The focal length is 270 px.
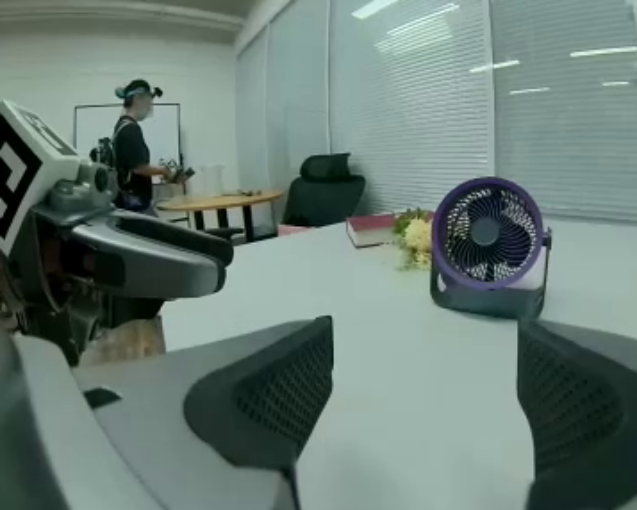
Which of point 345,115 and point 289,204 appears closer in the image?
point 345,115

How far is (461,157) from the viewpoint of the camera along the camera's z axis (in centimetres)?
92.5

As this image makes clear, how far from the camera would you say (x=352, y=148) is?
59.35 inches

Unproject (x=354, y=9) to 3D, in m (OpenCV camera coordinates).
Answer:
(0.094, -1.432, 1.213)

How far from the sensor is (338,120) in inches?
61.52

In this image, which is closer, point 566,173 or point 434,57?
point 566,173

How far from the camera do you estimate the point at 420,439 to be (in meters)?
0.20

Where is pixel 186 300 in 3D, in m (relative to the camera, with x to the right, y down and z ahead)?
(-0.242, 0.086, 0.520)

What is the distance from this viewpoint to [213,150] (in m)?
3.42

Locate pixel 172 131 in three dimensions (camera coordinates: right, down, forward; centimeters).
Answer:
(-180.7, -133.1, 304.3)

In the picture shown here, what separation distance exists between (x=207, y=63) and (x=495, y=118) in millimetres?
3716

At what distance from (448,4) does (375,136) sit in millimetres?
751

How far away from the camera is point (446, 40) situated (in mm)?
803

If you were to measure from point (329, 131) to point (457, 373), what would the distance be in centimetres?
168.3

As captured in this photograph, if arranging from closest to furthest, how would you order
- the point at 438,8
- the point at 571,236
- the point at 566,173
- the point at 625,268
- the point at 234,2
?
1. the point at 625,268
2. the point at 571,236
3. the point at 566,173
4. the point at 438,8
5. the point at 234,2

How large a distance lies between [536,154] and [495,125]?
192 millimetres

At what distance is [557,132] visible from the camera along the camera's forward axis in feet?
1.90

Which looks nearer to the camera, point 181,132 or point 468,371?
point 468,371

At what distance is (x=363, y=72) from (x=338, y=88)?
0.25 meters

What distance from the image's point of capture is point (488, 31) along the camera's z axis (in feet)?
2.09

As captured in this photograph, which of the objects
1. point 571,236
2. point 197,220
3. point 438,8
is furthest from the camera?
point 197,220

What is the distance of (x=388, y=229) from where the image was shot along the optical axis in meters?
0.70

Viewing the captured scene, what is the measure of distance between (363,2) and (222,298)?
1.65 m
